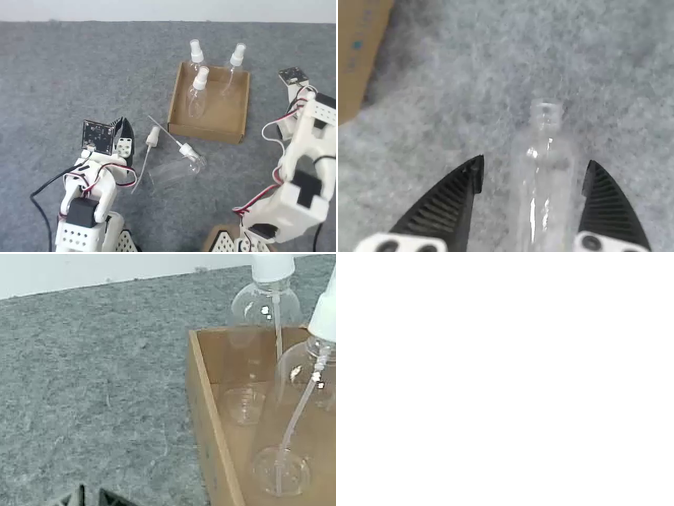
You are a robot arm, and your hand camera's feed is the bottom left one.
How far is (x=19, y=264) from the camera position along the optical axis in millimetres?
544

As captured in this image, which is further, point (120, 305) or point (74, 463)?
point (120, 305)

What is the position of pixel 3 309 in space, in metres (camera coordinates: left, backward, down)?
(0.179, -0.499, -0.077)

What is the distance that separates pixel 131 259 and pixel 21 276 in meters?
0.135

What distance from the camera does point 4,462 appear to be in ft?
1.118

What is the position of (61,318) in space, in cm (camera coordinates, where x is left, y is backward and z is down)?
(11.3, -48.7, -6.5)

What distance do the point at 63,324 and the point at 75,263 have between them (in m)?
0.117

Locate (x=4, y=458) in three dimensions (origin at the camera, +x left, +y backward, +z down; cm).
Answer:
(12.7, -34.4, 6.1)

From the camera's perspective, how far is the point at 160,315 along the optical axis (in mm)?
494

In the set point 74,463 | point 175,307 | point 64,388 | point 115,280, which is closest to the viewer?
point 74,463

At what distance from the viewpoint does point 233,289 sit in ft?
1.751

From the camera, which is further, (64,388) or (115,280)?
(115,280)

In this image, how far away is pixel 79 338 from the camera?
46.1 cm

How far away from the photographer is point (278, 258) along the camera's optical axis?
287 mm

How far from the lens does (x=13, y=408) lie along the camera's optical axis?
38.7 centimetres

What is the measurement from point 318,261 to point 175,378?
30.2 cm

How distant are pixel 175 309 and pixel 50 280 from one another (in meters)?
0.171

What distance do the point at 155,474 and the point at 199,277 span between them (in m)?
0.285

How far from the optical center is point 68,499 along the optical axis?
0.382 ft

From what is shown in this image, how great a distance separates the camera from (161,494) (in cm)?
32.8

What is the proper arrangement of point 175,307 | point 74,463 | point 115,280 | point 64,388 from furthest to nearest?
point 115,280, point 175,307, point 64,388, point 74,463

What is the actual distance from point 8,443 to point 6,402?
0.159ft
